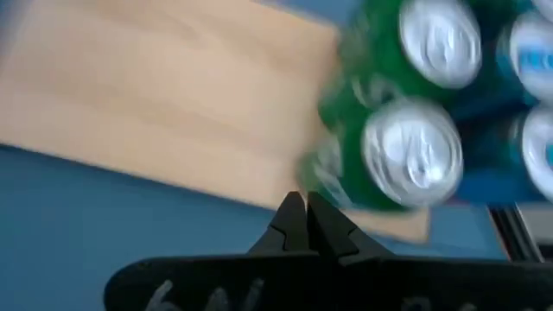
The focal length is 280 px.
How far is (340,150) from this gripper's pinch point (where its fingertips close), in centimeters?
5.3

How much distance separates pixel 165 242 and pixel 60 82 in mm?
152

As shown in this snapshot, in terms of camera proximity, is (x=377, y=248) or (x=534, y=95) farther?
(x=534, y=95)

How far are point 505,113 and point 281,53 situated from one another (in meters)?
0.179

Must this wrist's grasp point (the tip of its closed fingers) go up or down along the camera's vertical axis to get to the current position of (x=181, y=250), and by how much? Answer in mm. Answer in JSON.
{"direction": "down", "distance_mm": 61}

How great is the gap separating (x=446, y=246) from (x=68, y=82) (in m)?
0.391

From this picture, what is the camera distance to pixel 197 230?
24.8 cm

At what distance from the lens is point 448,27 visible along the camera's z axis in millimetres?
153

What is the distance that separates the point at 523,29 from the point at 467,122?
58mm

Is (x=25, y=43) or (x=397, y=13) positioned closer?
(x=397, y=13)

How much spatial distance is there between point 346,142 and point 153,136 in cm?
15.6

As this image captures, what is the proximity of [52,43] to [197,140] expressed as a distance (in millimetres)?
138

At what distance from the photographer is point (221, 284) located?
3.7 centimetres

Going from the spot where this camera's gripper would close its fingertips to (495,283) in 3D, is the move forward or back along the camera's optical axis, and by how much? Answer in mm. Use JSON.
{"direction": "back", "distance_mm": 71}

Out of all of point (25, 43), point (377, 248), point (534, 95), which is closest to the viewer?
point (377, 248)

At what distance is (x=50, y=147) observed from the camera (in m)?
0.206

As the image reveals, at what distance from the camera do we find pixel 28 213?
22.0 cm

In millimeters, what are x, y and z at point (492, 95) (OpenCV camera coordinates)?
(124, -36, 162)

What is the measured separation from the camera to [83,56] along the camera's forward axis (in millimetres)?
225

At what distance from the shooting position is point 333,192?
0.170 meters

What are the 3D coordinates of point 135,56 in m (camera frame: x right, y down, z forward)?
(-0.122, -0.085, 0.234)

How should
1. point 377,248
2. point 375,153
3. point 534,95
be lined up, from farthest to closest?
point 534,95 > point 375,153 > point 377,248

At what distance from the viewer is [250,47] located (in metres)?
0.257

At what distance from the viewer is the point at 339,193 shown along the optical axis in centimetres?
16.2

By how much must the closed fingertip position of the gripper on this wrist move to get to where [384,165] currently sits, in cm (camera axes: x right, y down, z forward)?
(3.4, -1.5, 1.1)

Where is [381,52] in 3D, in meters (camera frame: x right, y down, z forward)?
(0.057, -0.059, 0.158)
